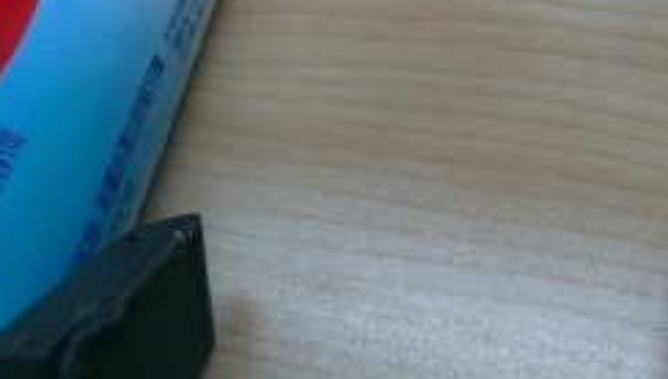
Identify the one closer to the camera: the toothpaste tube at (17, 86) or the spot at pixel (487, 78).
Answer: The toothpaste tube at (17, 86) is the nearer one.
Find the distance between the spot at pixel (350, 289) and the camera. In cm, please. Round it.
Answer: Maybe 11 centimetres.
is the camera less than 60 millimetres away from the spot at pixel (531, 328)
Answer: no
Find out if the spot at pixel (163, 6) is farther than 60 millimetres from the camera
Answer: yes
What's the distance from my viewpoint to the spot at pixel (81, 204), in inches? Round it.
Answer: It's roughly 4 inches from the lens.
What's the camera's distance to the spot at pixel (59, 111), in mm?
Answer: About 93 millimetres.
